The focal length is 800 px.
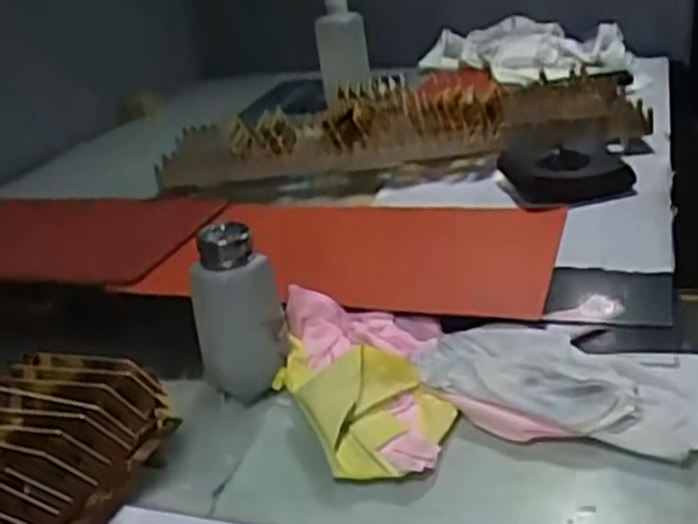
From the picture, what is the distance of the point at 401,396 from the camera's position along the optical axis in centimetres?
57.7

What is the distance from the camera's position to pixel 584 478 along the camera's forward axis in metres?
0.49

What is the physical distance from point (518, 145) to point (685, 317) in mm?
343

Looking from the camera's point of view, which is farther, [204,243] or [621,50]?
[621,50]

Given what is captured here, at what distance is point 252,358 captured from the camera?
23.68 inches

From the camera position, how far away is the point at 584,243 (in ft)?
2.67

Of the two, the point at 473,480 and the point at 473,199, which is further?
the point at 473,199

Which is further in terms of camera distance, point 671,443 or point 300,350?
point 300,350

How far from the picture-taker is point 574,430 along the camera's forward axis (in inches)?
20.25

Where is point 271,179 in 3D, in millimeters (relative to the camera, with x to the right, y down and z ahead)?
(-96, -101, 993)

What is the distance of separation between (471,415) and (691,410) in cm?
14.5

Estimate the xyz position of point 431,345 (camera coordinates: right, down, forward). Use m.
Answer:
(0.064, 0.065, 0.621)

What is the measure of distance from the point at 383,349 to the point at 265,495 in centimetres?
14.6

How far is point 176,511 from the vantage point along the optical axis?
514 mm

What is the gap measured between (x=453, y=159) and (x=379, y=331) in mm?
376

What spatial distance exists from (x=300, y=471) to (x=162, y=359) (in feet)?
0.98

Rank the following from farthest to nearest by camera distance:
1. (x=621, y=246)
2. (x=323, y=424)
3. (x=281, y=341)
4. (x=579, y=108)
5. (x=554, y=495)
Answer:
(x=579, y=108) > (x=621, y=246) > (x=281, y=341) > (x=323, y=424) > (x=554, y=495)

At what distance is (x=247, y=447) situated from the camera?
0.57 meters

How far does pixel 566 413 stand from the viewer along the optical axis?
20.52 inches

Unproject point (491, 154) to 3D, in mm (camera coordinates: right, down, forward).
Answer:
(167, -126, 934)

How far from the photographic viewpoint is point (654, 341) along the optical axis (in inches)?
23.27

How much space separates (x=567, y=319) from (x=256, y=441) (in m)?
0.26

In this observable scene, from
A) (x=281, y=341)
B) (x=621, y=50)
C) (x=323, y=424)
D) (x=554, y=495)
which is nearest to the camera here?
(x=554, y=495)
